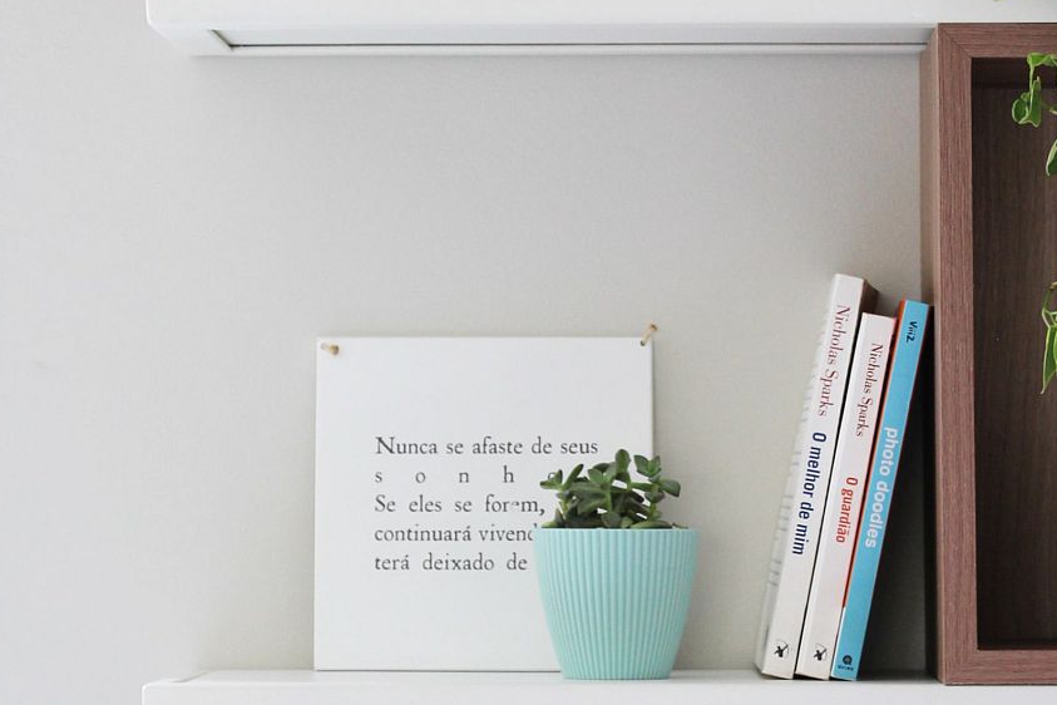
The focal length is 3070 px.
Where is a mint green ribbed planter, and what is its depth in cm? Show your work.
Location: (615, 596)
Endpoints: (533, 558), (682, 622)
Span in pixels = sqrt((682 - 533)^2 + (622 - 558)^2) = 162 px
True span: about 9.6 cm
Depth = focal length * true span / span in pixels = 3070 * 9.6 / 162 = 181.9 cm
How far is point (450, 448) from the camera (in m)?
1.94
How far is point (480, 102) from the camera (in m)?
1.97
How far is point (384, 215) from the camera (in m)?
1.96
